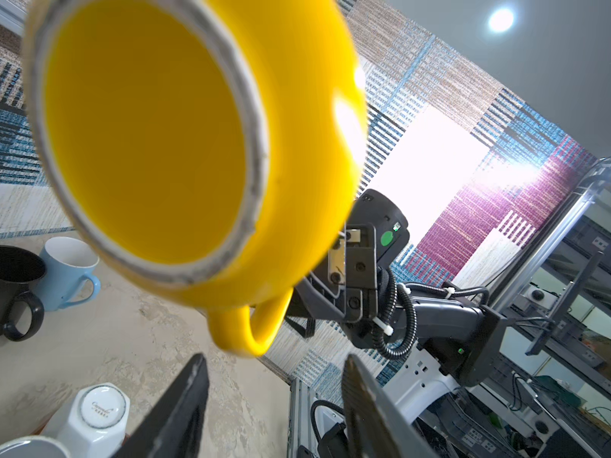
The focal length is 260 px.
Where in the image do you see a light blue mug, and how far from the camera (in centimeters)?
[68,273], 38.9 centimeters

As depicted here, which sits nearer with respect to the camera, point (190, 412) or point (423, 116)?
point (190, 412)

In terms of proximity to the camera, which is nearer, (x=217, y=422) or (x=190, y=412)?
(x=190, y=412)

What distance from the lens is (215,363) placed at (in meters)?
0.600

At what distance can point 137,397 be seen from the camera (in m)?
0.409

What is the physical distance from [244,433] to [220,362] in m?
0.157

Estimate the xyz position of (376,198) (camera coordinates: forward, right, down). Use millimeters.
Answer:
(244, 64, -27)

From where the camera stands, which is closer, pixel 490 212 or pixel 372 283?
pixel 372 283

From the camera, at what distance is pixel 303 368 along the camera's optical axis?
781 mm

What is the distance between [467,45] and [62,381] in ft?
3.393

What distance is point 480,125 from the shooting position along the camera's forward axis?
0.708 m

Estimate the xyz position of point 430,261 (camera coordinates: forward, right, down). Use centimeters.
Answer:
(74.7, 33.6, 8.1)

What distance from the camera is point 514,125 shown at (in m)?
0.711

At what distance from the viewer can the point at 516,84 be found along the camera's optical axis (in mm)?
680

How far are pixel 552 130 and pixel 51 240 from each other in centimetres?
113.3

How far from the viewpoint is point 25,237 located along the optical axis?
496mm

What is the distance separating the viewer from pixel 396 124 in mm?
702

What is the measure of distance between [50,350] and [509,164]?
3.430ft
